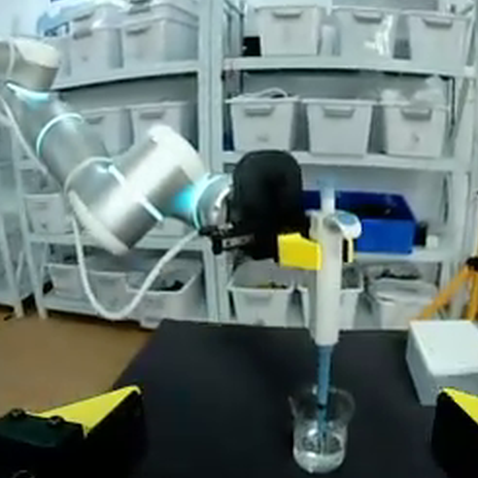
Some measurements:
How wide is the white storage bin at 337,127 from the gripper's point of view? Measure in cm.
24.5 cm
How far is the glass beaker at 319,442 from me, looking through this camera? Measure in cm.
39.0 cm
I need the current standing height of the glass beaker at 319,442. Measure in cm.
8.0 cm
